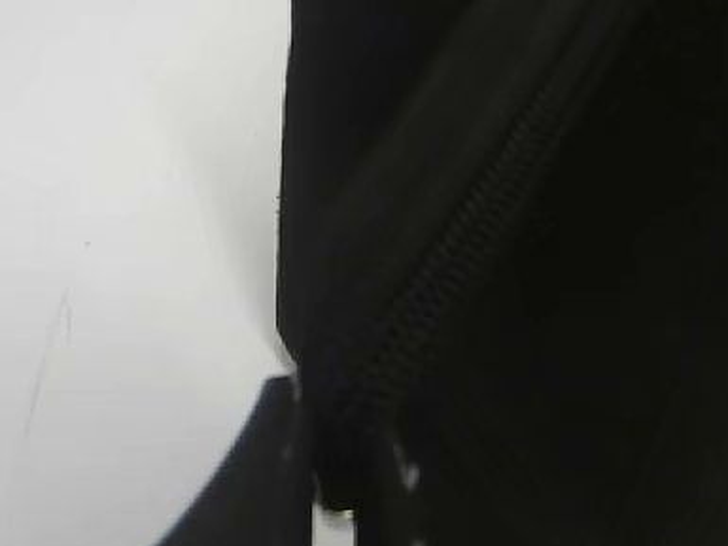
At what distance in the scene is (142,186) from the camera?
31.9 centimetres

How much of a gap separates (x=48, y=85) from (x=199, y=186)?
8.3 cm

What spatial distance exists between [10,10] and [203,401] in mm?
209

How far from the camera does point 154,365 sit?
0.278 meters

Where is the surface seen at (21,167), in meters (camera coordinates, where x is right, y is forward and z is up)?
(-0.122, 0.325, 0.038)

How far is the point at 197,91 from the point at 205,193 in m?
0.051

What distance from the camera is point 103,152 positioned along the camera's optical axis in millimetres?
328

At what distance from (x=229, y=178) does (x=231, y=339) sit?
2.53 inches

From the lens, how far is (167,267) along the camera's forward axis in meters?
0.299

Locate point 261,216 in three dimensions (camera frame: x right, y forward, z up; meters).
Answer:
(-0.034, 0.308, 0.019)

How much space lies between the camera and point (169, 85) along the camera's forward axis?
347mm

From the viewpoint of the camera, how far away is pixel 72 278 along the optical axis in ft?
0.970

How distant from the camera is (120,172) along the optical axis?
0.322 metres

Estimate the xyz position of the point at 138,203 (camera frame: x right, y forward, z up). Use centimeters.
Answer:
(-7.7, 31.4, 2.4)

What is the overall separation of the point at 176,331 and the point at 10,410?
0.171 ft

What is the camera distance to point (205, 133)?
0.332 meters

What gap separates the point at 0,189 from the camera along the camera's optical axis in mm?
319
